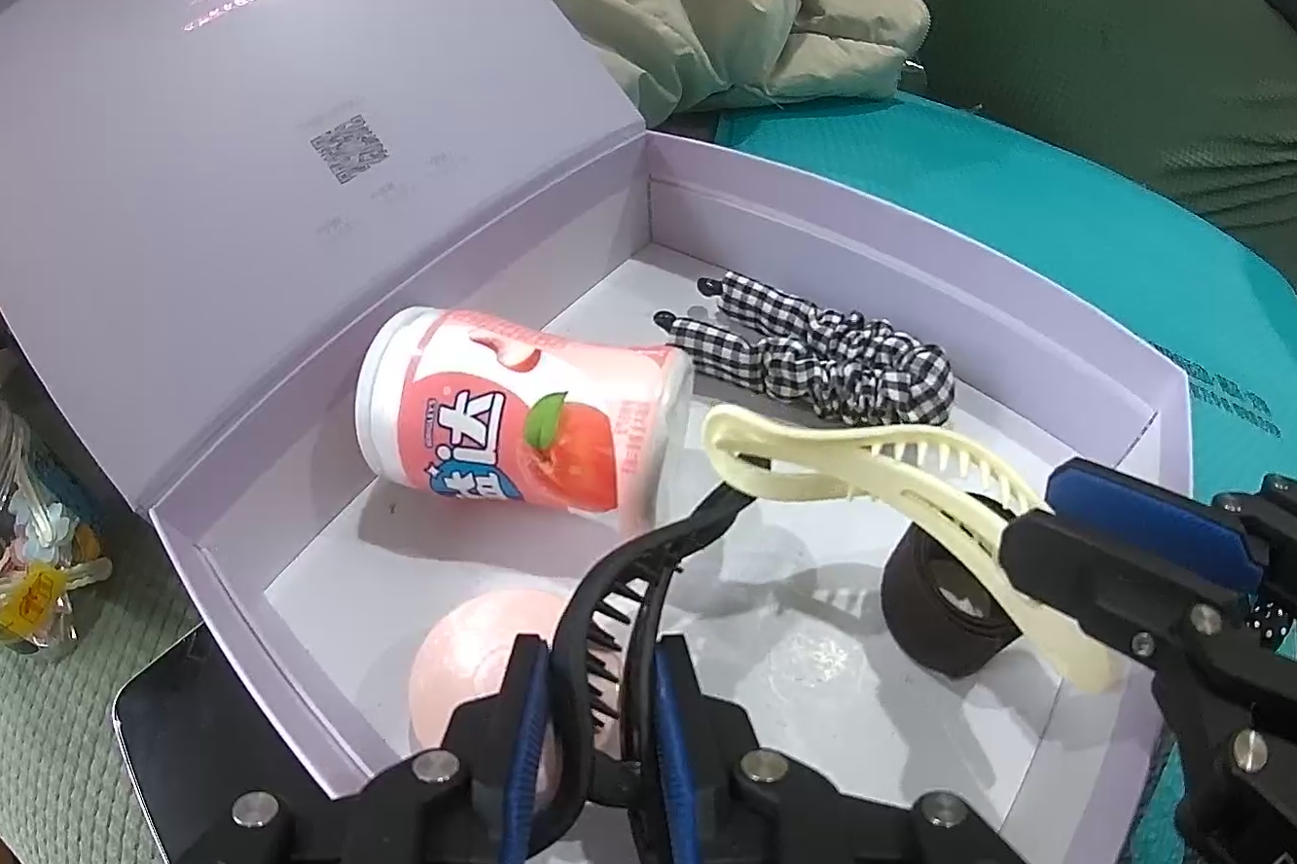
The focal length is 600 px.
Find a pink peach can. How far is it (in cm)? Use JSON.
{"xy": [471, 405], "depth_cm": 14.2}
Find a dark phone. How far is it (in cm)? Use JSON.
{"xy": [195, 739], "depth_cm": 13.8}
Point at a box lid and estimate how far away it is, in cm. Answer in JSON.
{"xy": [243, 97], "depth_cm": 12.6}
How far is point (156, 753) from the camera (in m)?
0.135
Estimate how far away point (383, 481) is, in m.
0.190
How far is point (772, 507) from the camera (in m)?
0.173
